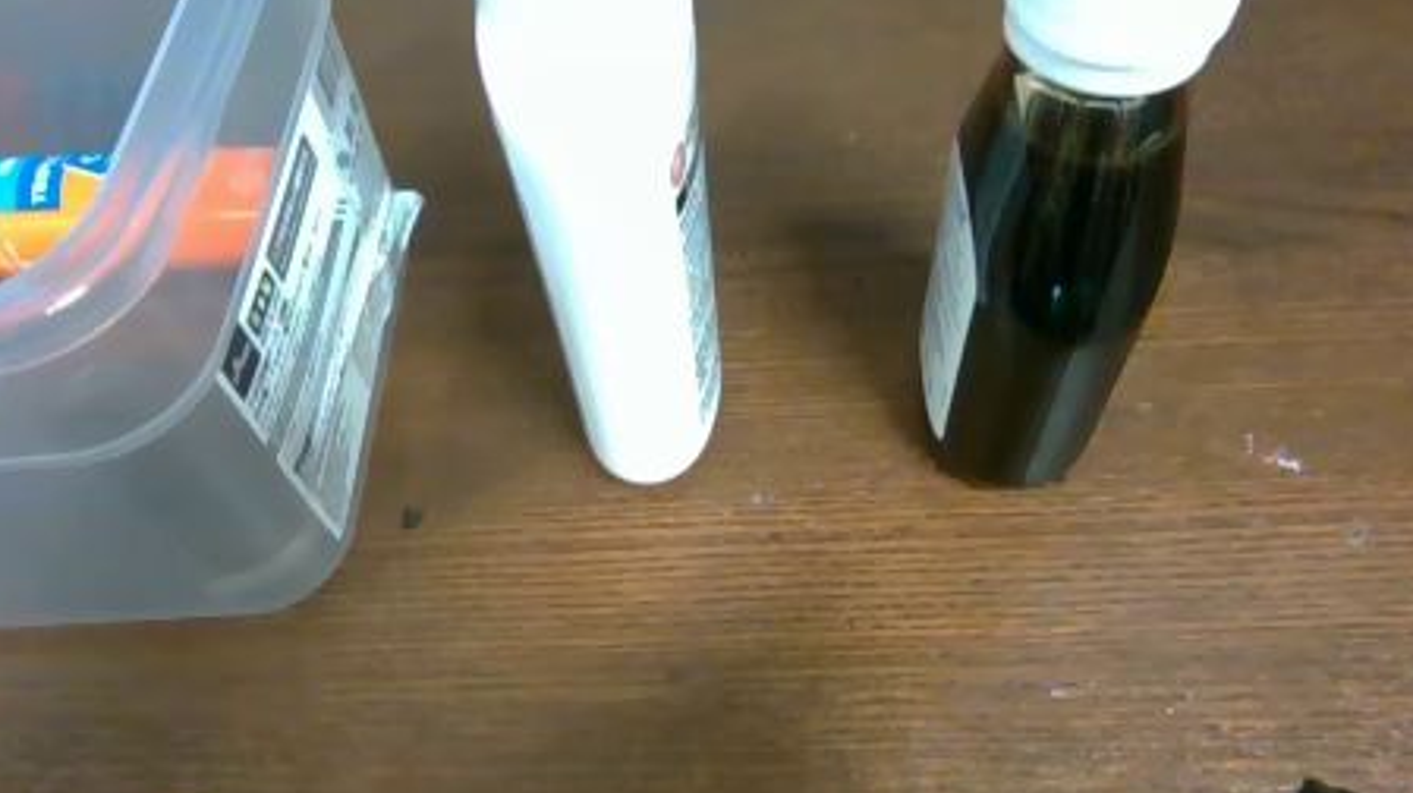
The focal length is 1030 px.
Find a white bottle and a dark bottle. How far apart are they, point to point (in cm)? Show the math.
White bottle: pixel (586, 17), depth: about 12.9 cm
Dark bottle: pixel (1071, 143), depth: about 14.5 cm
Difference across the image: about 6.8 cm
Depth difference = 14.5 - 12.9 = 1.6 cm
Total distance = sqrt(difference across the image^2 + depth difference^2) = sqrt(6.8^2 + 1.6^2) = 7.0 cm
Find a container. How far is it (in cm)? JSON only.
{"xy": [42, 442], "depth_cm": 14.1}
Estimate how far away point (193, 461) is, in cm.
15.1
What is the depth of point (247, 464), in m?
0.157
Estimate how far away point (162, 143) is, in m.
0.136
